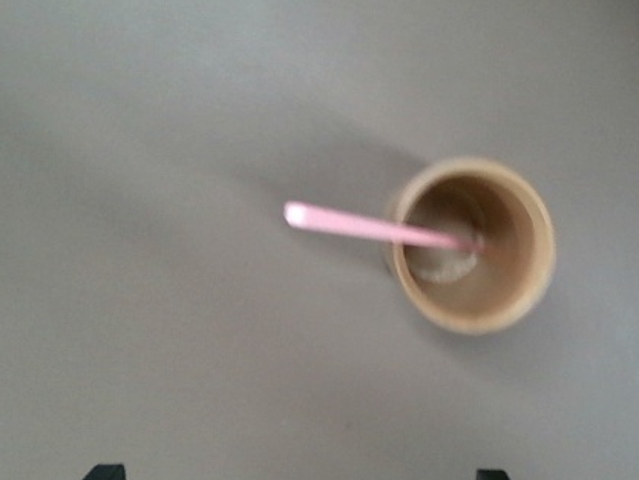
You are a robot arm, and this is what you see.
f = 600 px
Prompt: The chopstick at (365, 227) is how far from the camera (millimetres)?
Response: 249mm.

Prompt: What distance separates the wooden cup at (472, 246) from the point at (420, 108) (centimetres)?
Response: 10.0cm.

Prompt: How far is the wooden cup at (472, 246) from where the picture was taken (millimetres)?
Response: 381mm.

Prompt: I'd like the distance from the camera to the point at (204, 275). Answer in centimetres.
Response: 42.0cm.

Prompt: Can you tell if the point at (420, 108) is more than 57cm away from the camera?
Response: No.

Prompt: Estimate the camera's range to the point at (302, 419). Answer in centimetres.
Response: 42.3cm.

